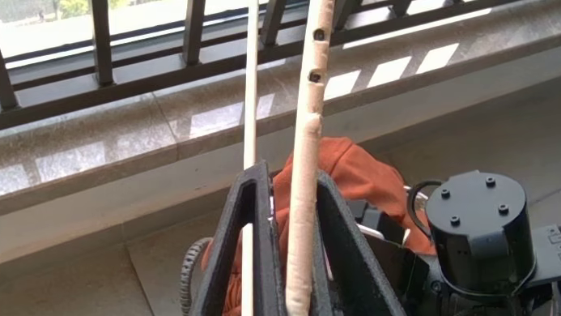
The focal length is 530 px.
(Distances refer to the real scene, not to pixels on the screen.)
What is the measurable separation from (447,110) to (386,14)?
1.118 feet

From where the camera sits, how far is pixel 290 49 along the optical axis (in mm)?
855

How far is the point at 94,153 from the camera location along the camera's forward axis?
2.393 ft

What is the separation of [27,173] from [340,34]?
0.54 m

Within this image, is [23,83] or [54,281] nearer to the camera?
[23,83]

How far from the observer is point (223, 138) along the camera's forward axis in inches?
32.20

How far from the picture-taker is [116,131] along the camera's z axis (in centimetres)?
75.6

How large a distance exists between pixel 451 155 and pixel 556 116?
35.5 cm

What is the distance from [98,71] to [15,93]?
4.40 inches

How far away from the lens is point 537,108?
4.579 feet

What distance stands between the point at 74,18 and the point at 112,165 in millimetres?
202

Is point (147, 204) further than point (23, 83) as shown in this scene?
Yes

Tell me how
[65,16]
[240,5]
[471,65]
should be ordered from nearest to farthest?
[65,16], [240,5], [471,65]

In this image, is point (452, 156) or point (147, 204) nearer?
point (147, 204)

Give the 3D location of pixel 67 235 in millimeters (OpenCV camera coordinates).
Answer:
(-352, 127, 834)

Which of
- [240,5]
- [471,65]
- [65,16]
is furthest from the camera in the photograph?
[471,65]

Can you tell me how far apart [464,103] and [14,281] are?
98.6 centimetres

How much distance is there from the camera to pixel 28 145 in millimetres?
711

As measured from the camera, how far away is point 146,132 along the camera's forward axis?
0.77 meters

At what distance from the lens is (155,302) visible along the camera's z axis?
2.981ft

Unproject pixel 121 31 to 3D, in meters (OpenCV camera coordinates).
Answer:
(-0.220, -0.174, 0.725)

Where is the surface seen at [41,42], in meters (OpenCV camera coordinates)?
(-0.305, -0.147, 0.661)

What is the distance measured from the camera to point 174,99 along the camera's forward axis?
0.81 meters
